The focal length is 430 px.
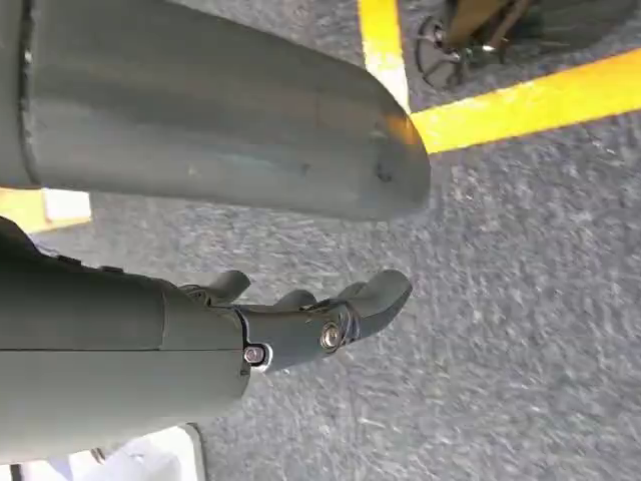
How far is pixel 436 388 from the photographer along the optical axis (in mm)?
547

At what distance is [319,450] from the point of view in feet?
2.216

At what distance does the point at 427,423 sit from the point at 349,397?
11.7cm

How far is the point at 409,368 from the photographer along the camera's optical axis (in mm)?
566

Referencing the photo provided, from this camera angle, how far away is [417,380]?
56.1 cm

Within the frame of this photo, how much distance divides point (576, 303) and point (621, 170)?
5.17 inches

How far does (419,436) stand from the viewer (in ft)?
1.870

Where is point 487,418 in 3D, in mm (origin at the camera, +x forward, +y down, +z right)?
(513, 207, 192)

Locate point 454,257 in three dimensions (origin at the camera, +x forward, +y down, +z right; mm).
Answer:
(513, 19, 153)

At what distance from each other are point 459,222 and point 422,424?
265 mm

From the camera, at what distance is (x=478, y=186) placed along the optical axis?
488mm

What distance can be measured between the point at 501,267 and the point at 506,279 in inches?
0.55

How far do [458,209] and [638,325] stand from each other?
0.198 meters

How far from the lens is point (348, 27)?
22.25 inches

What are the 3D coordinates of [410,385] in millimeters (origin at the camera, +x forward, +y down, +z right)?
(568, 188, 115)

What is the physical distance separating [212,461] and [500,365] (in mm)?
623

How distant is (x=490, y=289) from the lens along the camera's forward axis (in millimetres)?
493

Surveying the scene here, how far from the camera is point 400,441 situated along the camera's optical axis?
587 millimetres
